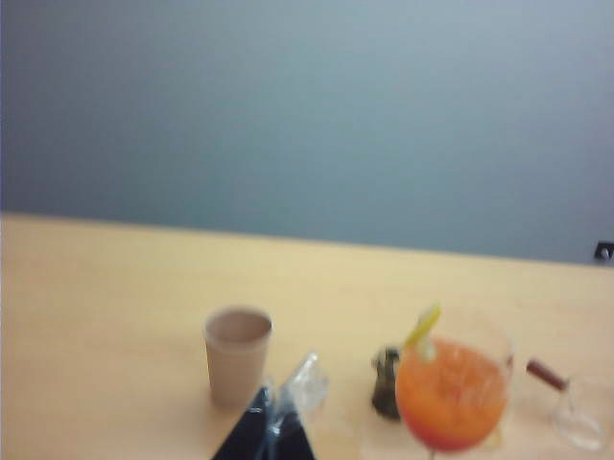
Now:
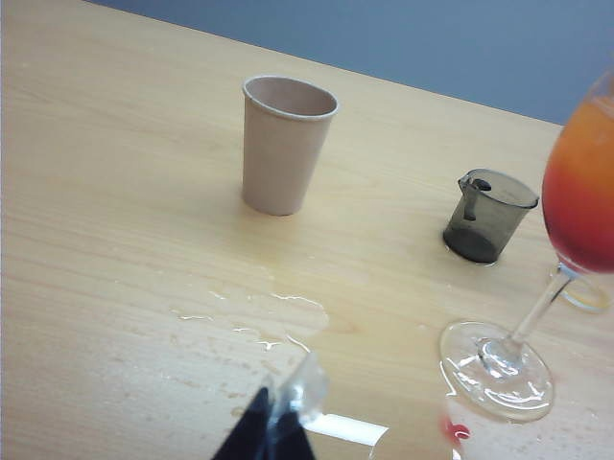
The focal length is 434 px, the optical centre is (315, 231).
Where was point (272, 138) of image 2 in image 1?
[228, 362]
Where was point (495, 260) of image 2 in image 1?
hidden
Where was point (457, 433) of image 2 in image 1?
out of view
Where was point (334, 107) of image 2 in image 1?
[270, 326]
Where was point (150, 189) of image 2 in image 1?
[140, 409]
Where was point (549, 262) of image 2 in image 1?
hidden
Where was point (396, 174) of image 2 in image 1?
[334, 343]
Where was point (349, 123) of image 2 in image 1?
[295, 296]
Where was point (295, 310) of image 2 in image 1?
out of view
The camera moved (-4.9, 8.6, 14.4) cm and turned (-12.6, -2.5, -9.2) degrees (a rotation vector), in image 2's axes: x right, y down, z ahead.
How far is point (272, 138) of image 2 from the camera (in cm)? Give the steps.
In image 1: (228, 362)
Lens distortion: small
With the camera's turn undone = (228, 362) rotated by (12.6, 2.5, 9.2) degrees = (239, 249)
Parallax in y = 249 - 138 = 111 px
Pixels from centre = 249 - 231 = 18 px
Depth = (focal length * move down - pixels from centre * move ahead) / parallax = (434 * 8.6 - 18 * 14.4) / 111 = (3732.4 - 259.2) / 111 = 3473.2 / 111 = 31.3 cm
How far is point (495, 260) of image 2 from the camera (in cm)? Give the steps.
In image 1: hidden, so can't triangulate
Depth ≈ 37.4 cm
